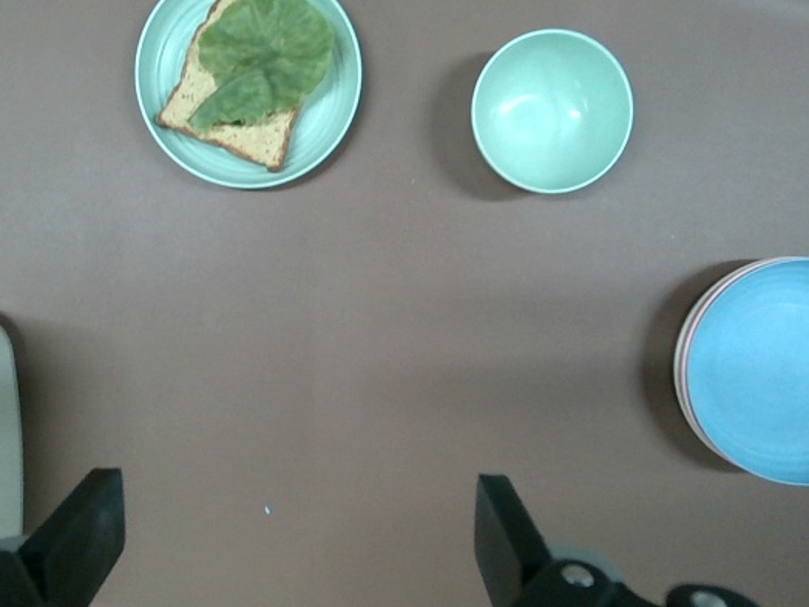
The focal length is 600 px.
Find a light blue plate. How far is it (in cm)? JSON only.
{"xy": [324, 119], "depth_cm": 53.8}
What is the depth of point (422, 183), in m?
0.55
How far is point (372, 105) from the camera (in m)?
0.55
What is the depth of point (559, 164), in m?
0.53
